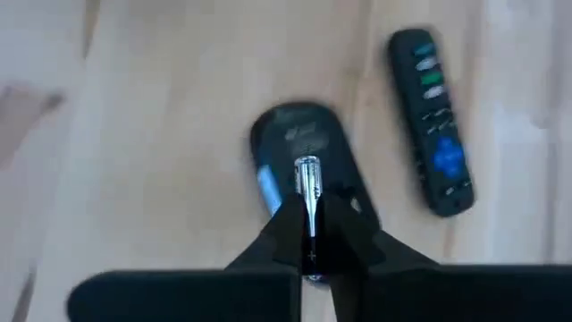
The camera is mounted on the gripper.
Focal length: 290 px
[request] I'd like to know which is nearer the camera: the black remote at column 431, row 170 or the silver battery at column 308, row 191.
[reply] silver battery
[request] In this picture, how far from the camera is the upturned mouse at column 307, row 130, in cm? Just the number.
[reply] 17.6
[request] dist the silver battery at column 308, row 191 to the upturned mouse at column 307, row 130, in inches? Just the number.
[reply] 3.3
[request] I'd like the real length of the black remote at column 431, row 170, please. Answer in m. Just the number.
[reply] 0.140
